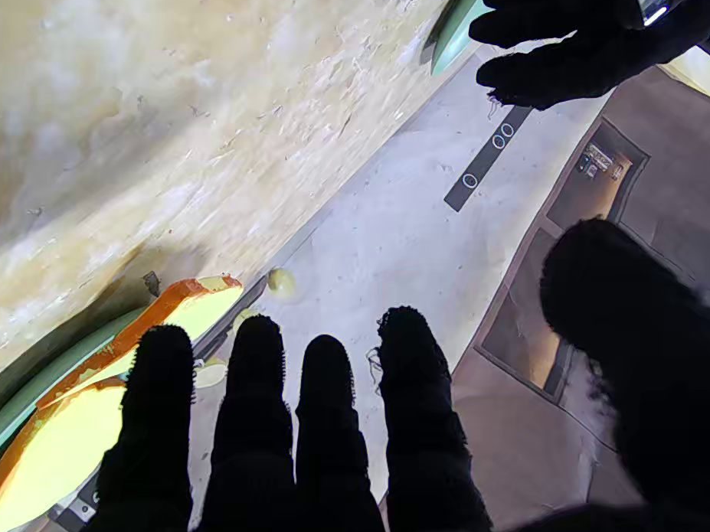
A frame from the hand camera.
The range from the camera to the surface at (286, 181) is 36.7 cm.
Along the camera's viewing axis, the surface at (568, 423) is 64.8 cm out.
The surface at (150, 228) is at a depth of 21.3 cm.
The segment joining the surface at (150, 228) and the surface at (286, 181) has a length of 16.9 cm.
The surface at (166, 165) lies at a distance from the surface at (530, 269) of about 68.8 cm.
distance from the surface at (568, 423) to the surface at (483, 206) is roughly 38.4 cm
